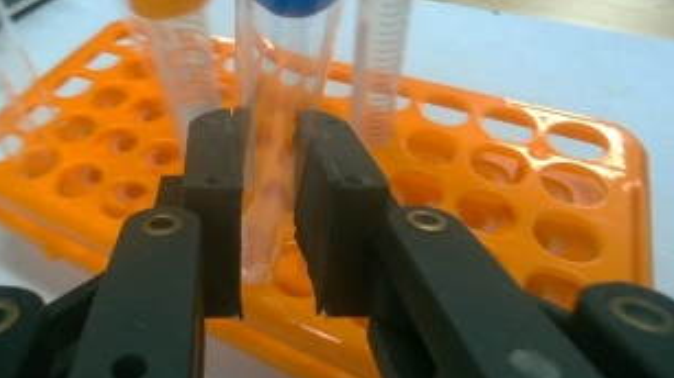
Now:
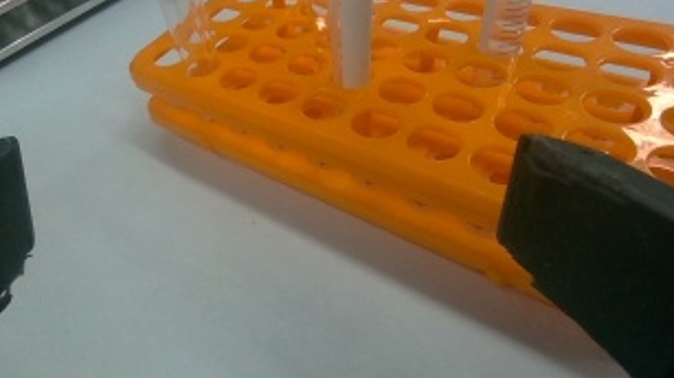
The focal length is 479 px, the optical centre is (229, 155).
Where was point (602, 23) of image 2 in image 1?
[470, 100]
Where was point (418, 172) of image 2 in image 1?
[282, 315]
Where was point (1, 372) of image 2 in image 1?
out of view
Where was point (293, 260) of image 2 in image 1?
out of view
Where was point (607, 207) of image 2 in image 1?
on the gripper
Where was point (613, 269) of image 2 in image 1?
on the gripper
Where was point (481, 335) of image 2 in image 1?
out of view
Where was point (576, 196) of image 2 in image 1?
on the gripper
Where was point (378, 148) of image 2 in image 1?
hidden
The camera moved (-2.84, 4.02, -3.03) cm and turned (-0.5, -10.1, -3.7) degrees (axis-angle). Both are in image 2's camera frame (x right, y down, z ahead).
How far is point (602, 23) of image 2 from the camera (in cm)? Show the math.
In image 1: (470, 100)
Lens distortion: small
With the camera's turn undone = (470, 100) rotated by (0.5, 10.1, 3.7) degrees = (591, 110)
Disparity in y = 110 - 23 = 87 px
Pixels from centre = 110 - 155 = -45 px
Depth = (focal length × move down - pixels from centre × move ahead) / disparity = (479 × 4.02 - (-45) × (-3.03)) / 87 = (1925.58 - 136.35) / 87 = 1789.23 / 87 = 20.6 cm
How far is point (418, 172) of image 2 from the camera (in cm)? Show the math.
In image 1: (282, 315)
Lens distortion: small
With the camera's turn undone = (282, 315) rotated by (0.5, 10.1, 3.7) degrees = (359, 322)
Disparity in y = 322 - 172 = 150 px
Pixels from centre = 322 - 155 = 167 px
Depth = (focal length × move down - pixels from centre × move ahead) / disparity = (479 × 4.02 - 167 × (-3.03)) / 150 = (1925.58 - (-506.01)) / 150 = 2431.59 / 150 = 16.2 cm
